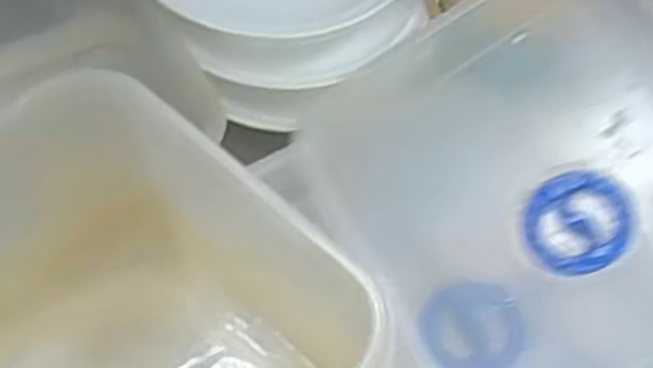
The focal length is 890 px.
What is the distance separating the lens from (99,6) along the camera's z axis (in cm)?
68.7

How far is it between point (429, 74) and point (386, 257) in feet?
0.369

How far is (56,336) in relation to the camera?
18.41 inches

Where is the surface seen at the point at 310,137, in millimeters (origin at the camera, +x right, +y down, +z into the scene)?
(-8, -26, 512)

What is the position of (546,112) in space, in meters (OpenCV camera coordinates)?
(0.120, -0.039, 0.478)

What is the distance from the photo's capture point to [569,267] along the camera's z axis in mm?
422

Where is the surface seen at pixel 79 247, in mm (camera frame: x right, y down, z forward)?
(-126, 33, 473)

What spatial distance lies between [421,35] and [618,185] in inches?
5.89

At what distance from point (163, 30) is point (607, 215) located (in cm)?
32.5

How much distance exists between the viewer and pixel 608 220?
1.389 feet

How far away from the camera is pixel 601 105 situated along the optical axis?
457mm

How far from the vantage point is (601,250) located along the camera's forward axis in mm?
419

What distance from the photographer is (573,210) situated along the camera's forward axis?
0.432 m

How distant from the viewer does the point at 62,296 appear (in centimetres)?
48.0

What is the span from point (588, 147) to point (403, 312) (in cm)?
12.9

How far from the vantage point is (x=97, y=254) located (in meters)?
0.477
